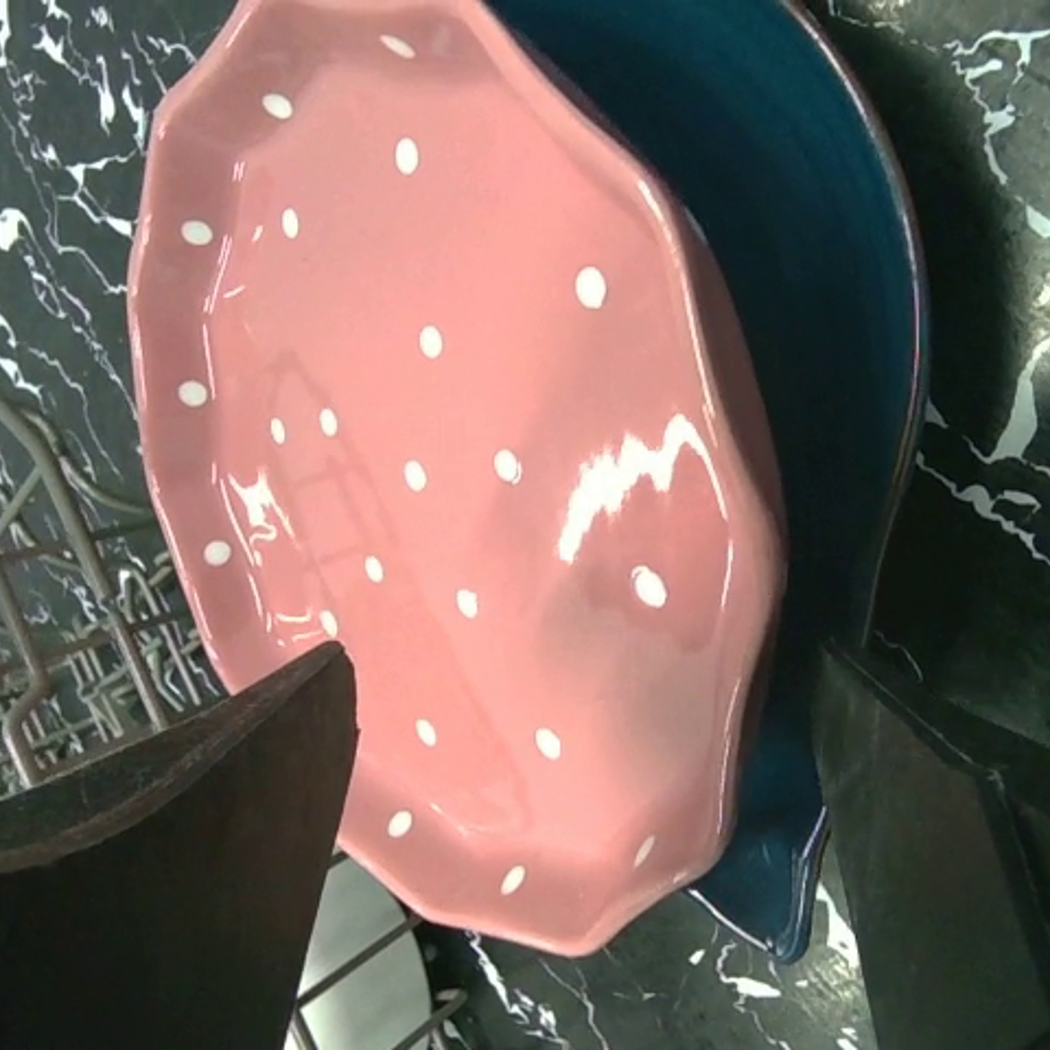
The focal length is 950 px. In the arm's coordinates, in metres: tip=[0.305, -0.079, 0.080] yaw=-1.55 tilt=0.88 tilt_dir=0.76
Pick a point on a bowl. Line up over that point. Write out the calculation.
Bowl: pixel (456, 427)
Where the gripper would land: (637, 606)
Error right in the image ≈ -0.045 m
Error up in the image ≈ 0.027 m
Image right, in the arm's axes = (cos(yaw), sin(yaw)) = (cos(-1.55), sin(-1.55)) = (0.021, -1.000)
Image up, in the arm's axes = (-sin(yaw), cos(yaw)) = (1.000, 0.021)
Move = error right · image right + error up · image up = -0.045 · (0.021, -1.000) + 0.027 · (1.000, 0.021) = (0.026, 0.046) m
Goal = tip + move = (0.305, -0.079) + (0.026, 0.046) = (0.331, -0.033) m
Distance to move = √(0.026² + 0.046²) = 0.053 m
Already lined up (within 0.02 m)? 0.053 ≥ 0.02, so no
